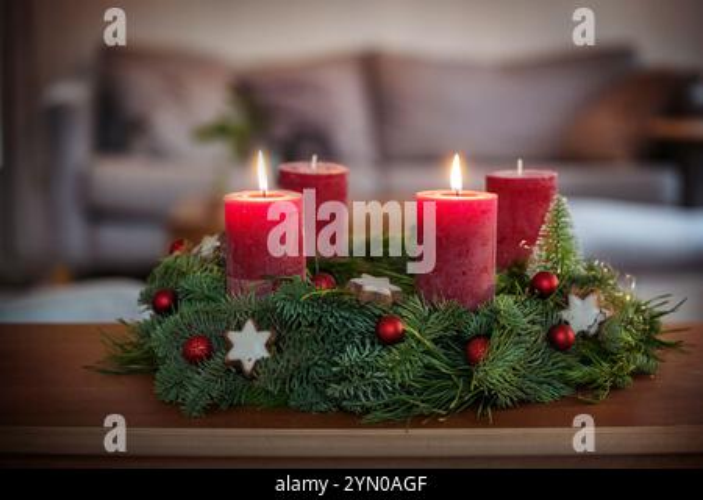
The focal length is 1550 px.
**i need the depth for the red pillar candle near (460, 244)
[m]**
approximately 1.462 meters

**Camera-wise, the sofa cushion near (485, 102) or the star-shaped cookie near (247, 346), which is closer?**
the star-shaped cookie

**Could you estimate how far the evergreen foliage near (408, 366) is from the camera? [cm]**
approximately 144.1 centimeters

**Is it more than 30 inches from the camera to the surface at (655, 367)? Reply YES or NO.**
YES

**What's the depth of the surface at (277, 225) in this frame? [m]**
approximately 1.463 meters

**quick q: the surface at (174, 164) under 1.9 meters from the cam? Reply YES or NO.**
NO

